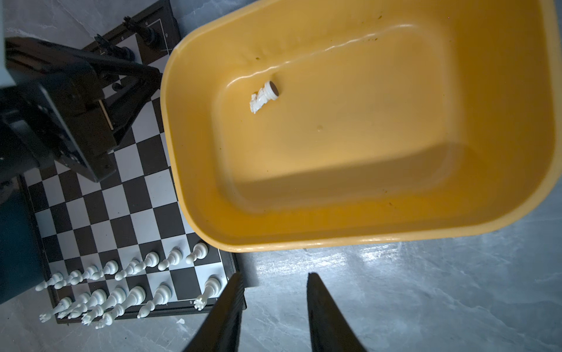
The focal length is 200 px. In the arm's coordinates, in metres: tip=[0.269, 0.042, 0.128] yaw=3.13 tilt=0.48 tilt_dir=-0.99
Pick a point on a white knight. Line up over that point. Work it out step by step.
White knight: pixel (262, 96)
Going straight down, the gripper lands at: (291, 239)
Error right in the image ≈ -0.037 m
Error up in the image ≈ 0.111 m
Image right, in the arm's axes = (cos(yaw), sin(yaw)) = (cos(3.13), sin(3.13)) = (-1.000, 0.012)
Image up, in the arm's axes = (-sin(yaw), cos(yaw)) = (-0.012, -1.000)
Move = error right × image right + error up × image up = -0.037 × (-1.000, 0.012) + 0.111 × (-0.012, -1.000) = (0.036, -0.111) m
Goal = tip + move = (0.269, 0.042) + (0.036, -0.111) = (0.305, -0.069) m
Distance to move = √(0.036² + (-0.111)²) = 0.117 m
Already lined up (within 0.02 m)? 0.117 ≥ 0.02, so no
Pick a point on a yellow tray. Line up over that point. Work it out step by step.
Yellow tray: pixel (170, 122)
Going straight down, the gripper lands at: (291, 239)
Error right in the image ≈ -0.102 m
Error up in the image ≈ 0.083 m
Image right, in the arm's axes = (cos(yaw), sin(yaw)) = (cos(3.13), sin(3.13)) = (-1.000, 0.012)
Image up, in the arm's axes = (-sin(yaw), cos(yaw)) = (-0.012, -1.000)
Move = error right × image right + error up × image up = -0.102 × (-1.000, 0.012) + 0.083 × (-0.012, -1.000) = (0.101, -0.084) m
Goal = tip + move = (0.269, 0.042) + (0.101, -0.084) = (0.370, -0.042) m
Distance to move = √(0.101² + (-0.084)²) = 0.131 m
Already lined up (within 0.02 m)? 0.131 ≥ 0.02, so no
